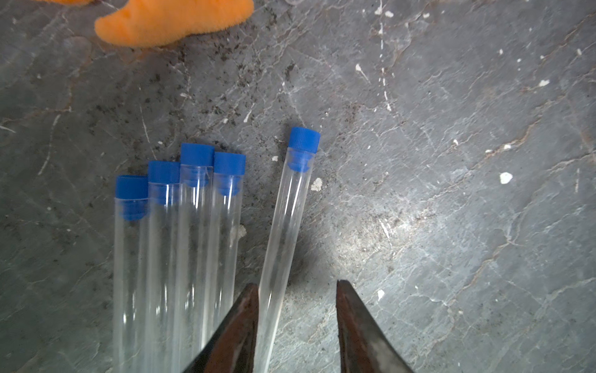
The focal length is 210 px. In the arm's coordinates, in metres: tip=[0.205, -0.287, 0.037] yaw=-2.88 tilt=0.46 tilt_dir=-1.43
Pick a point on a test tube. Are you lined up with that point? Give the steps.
Test tube: pixel (303, 145)
Going straight down, the gripper lands at: (295, 270)
Gap right in the image ≈ 0.004 m
Gap up in the image ≈ 0.065 m
Image right, in the arm's axes = (cos(yaw), sin(yaw)) = (cos(-2.88), sin(-2.88)) = (-0.966, -0.259)
Image up, in the arm's axes = (-sin(yaw), cos(yaw)) = (0.259, -0.966)
Move = gap right × image right + gap up × image up = 0.004 × (-0.966, -0.259) + 0.065 × (0.259, -0.966) = (0.013, -0.064) m
New position = tip + move = (0.205, -0.287) + (0.013, -0.064) = (0.218, -0.351) m
Distance to move = √(0.013² + (-0.064)²) = 0.065 m
Lined up (within 0.02 m)? 0.065 ≥ 0.02, so no
